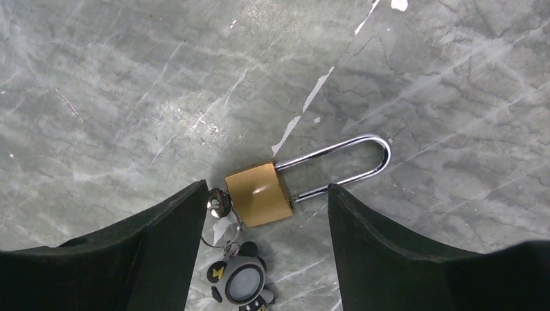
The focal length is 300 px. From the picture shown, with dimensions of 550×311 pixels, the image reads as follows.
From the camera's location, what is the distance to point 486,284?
41mm

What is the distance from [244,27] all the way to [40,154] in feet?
0.44

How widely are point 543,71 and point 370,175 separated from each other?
8.6cm

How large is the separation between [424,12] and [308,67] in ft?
0.18

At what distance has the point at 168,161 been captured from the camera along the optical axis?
0.16m

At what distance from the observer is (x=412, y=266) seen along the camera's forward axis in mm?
55

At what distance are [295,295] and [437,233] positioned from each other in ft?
0.28

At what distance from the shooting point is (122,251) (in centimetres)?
7.1

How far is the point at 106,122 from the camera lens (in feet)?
0.52

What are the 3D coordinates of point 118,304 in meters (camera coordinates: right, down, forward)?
(-0.036, 0.034, 0.069)

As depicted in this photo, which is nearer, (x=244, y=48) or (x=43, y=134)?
(x=244, y=48)

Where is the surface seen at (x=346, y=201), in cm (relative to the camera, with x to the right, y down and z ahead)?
(2.7, 1.7, 11.3)

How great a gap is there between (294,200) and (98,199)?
112 millimetres

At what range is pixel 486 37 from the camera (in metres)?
0.13

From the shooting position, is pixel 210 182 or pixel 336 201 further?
pixel 210 182

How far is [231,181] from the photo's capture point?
145 millimetres

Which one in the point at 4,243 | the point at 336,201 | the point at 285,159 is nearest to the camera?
the point at 336,201

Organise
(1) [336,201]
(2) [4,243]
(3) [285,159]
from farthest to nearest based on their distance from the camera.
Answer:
(2) [4,243] > (3) [285,159] > (1) [336,201]

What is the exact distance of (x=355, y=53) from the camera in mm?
134

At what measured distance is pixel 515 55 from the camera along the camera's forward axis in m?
0.13

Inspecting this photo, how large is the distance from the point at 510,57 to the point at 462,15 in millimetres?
28

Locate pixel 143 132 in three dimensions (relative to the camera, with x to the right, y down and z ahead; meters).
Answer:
(-0.069, -0.012, 0.157)

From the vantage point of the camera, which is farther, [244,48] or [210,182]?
[210,182]
